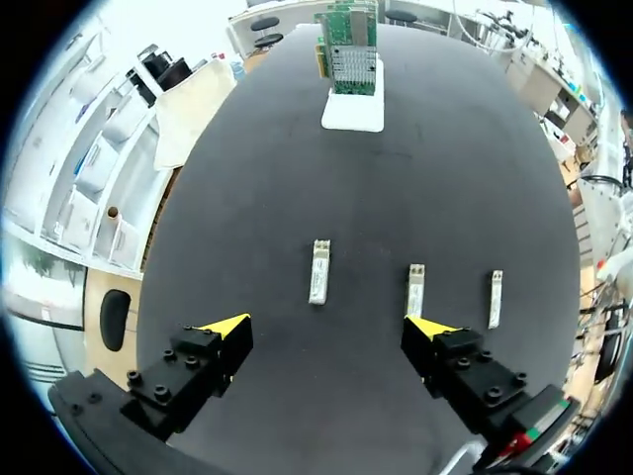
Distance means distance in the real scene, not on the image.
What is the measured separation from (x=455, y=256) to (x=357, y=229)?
0.105 m

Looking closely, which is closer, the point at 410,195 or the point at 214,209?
the point at 410,195

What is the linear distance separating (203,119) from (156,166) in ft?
1.292

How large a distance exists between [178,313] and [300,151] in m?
0.250

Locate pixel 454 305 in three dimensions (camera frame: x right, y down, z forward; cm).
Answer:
(12.3, 6.1, 16.6)

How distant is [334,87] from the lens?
0.205m

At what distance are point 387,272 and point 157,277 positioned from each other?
289mm

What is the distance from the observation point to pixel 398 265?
18.5 cm

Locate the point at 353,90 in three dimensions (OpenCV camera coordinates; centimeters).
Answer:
(3.4, -18.7, 20.5)

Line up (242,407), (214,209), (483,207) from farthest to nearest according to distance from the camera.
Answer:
(214,209), (483,207), (242,407)

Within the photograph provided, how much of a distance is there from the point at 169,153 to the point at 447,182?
1210 millimetres

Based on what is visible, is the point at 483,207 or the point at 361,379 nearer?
the point at 361,379

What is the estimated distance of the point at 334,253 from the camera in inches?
7.71

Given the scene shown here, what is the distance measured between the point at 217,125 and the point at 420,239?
1.177ft

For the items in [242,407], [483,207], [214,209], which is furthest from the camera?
[214,209]

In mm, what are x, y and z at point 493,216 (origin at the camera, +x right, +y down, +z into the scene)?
(195, -30, 184)

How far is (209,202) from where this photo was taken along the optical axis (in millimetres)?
234

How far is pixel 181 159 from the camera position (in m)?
0.820

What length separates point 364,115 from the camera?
0.241 m

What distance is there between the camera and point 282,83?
297 millimetres

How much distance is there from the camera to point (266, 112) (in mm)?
273

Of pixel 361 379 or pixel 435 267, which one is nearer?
pixel 361 379

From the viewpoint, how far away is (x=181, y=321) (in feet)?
0.631
